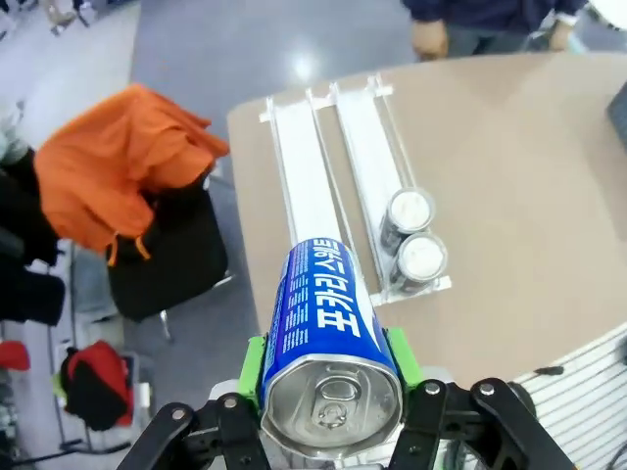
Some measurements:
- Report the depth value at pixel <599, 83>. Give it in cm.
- approx. 57.5 centimetres
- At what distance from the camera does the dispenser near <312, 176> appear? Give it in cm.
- approx. 58.6 centimetres
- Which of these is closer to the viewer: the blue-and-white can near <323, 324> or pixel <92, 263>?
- the blue-and-white can near <323, 324>
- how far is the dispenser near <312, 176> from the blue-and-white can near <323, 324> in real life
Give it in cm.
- approx. 49.1 centimetres
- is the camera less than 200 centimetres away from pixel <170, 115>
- yes
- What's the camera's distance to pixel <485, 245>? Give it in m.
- approx. 0.526 metres
